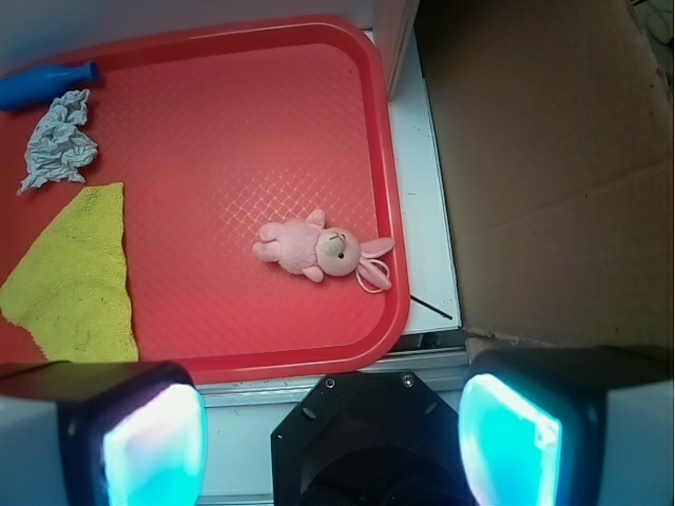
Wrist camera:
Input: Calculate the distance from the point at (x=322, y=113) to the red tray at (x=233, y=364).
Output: 22.8 cm.
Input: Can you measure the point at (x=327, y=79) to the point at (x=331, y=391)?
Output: 26.8 cm.
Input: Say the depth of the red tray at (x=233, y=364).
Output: 28.1 cm.
